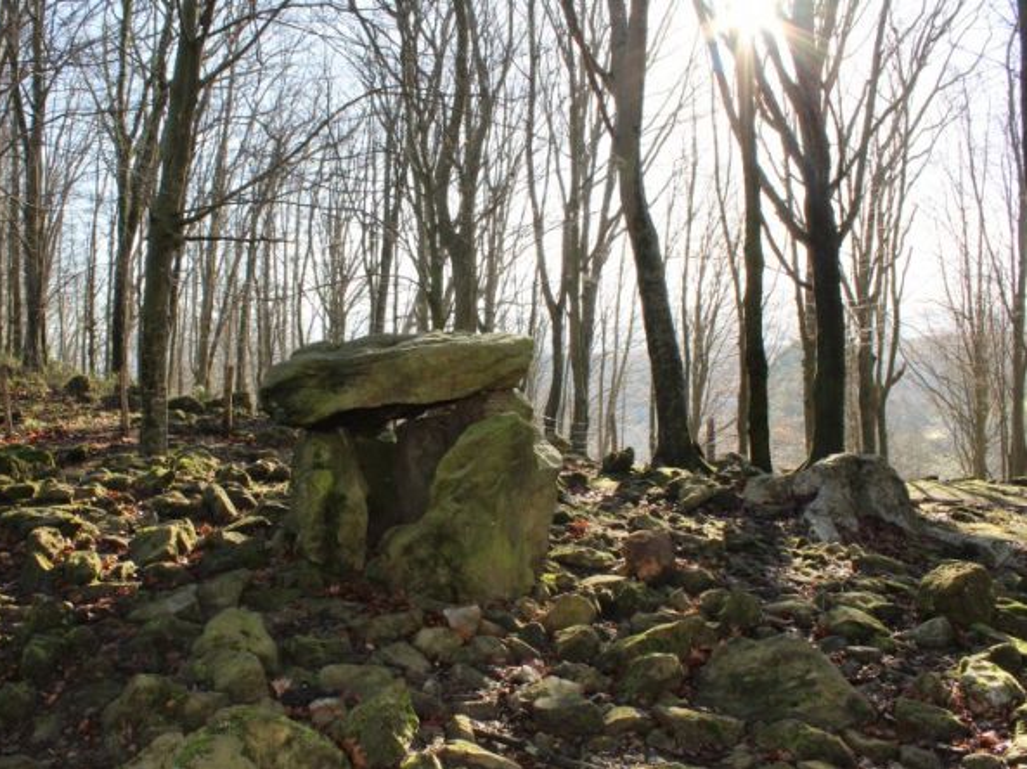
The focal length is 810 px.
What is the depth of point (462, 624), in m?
4.211
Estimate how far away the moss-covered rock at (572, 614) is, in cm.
442.2
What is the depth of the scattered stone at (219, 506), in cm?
559.8
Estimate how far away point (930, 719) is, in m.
3.553
